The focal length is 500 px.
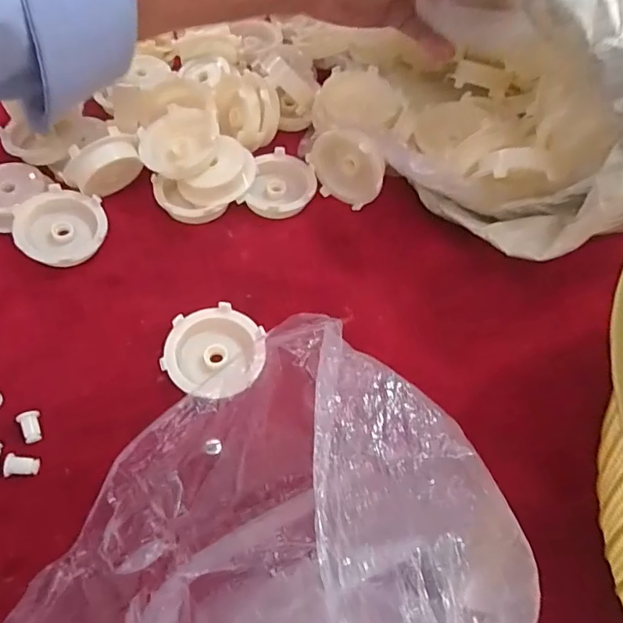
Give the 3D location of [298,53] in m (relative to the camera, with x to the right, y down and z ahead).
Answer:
(-0.012, -0.229, 0.446)

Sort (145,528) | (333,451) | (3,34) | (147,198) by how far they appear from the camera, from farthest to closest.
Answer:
1. (147,198)
2. (3,34)
3. (145,528)
4. (333,451)

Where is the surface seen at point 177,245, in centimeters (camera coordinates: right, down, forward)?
(-9.5, -4.6, 34.9)

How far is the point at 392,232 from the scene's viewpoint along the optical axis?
374 mm

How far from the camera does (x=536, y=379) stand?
32.1cm

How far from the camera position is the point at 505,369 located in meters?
0.33

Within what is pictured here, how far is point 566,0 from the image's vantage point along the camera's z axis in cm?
24.5

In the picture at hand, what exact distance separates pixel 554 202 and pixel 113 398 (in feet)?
0.97

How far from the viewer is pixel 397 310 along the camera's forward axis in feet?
1.12

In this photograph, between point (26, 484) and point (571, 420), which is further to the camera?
point (571, 420)

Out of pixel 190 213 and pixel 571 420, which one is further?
pixel 190 213

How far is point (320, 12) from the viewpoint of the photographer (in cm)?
34.8

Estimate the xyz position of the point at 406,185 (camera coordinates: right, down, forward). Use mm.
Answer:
(73, -98, 396)

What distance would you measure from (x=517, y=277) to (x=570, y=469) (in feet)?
0.45

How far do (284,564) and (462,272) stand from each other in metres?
0.26

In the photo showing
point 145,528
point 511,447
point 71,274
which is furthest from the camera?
point 71,274

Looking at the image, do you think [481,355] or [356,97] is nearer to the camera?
[481,355]

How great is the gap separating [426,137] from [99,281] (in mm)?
261

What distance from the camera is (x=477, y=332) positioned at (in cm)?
34.0

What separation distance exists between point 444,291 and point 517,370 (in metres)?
0.07

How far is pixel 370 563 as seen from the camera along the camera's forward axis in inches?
5.97

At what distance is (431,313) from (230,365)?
0.14 m

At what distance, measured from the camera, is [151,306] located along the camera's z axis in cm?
32.2
